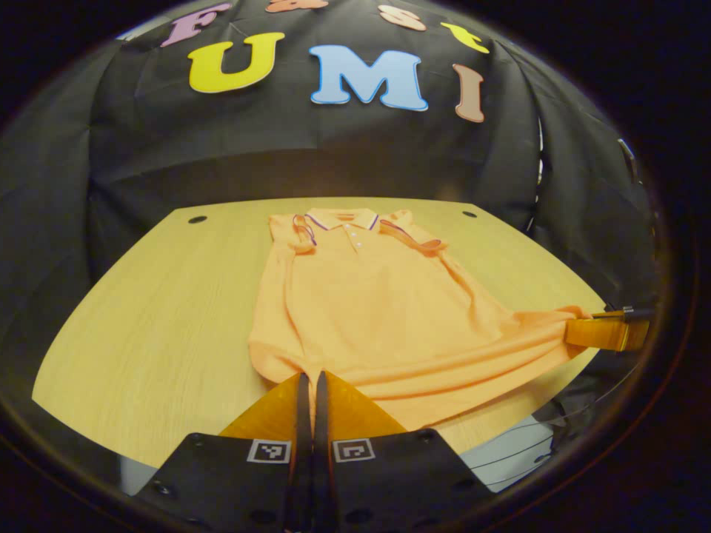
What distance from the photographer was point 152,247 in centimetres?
40.2

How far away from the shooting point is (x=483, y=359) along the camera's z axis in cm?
21.9

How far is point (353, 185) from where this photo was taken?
0.77m

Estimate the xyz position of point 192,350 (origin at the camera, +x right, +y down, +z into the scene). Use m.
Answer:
(-0.187, 0.113, 0.212)

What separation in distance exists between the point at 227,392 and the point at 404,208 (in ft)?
2.37

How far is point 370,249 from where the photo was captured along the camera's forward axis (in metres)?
0.46

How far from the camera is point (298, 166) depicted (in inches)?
27.35

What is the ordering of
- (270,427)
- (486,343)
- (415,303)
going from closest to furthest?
1. (270,427)
2. (486,343)
3. (415,303)

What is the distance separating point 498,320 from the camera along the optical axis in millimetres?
298

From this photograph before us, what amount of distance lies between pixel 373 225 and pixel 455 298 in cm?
29.5

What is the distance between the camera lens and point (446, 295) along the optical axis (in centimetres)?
35.3

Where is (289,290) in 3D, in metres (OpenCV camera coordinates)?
(-0.095, 0.039, 0.329)

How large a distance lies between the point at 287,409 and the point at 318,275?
29.5 centimetres

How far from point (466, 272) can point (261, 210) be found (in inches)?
22.24

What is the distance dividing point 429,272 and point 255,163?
646 mm

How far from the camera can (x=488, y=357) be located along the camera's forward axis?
0.722 feet

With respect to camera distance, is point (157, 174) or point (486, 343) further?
point (157, 174)

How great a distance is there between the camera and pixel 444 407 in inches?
6.82

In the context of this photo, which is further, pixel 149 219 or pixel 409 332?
pixel 149 219

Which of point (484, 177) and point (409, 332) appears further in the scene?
point (484, 177)

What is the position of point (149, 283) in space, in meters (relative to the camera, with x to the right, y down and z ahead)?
(-0.356, 0.031, 0.298)

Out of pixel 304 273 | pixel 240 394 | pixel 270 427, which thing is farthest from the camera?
pixel 304 273

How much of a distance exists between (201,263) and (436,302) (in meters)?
0.41
